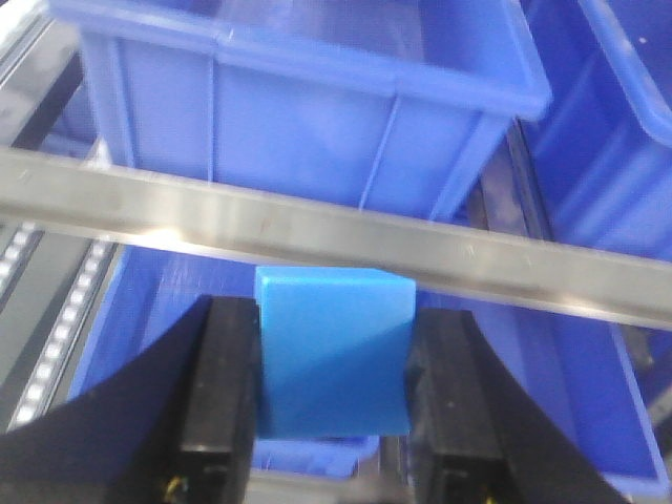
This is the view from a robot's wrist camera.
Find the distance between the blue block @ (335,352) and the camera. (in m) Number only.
0.115
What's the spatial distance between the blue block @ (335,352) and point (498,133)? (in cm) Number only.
35.3
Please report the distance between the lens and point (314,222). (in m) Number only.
0.463
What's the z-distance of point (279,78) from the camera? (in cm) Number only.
37.9
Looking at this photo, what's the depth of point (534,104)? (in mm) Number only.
388
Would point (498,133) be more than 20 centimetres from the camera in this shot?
yep
